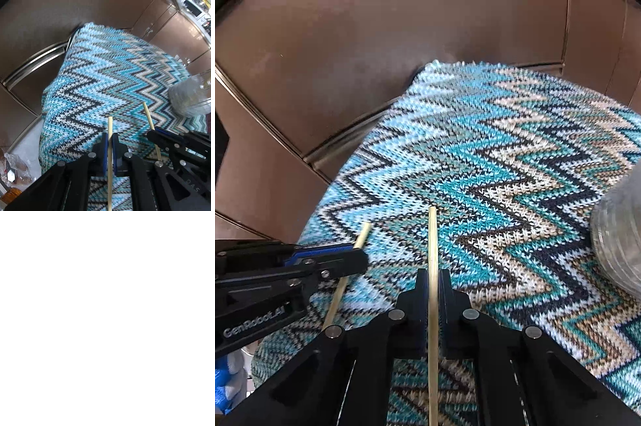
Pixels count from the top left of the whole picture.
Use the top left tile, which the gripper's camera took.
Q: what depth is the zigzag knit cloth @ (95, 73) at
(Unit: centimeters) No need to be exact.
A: 16 cm
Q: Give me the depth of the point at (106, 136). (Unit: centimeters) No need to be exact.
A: 11 cm
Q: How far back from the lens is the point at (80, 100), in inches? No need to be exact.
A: 5 in
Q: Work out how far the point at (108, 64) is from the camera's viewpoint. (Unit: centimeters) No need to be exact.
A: 18 cm
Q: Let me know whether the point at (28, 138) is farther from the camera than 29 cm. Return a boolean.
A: True
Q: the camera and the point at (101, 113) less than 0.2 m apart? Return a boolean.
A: True
